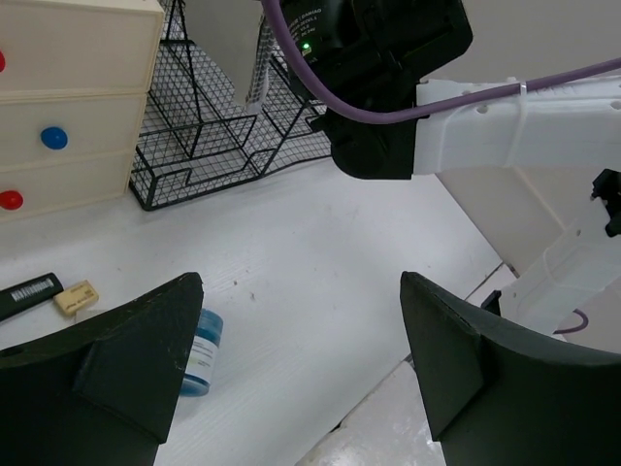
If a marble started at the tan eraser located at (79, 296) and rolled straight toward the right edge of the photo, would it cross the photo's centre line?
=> Yes.
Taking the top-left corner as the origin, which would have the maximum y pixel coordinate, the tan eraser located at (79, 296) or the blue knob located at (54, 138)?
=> The tan eraser.
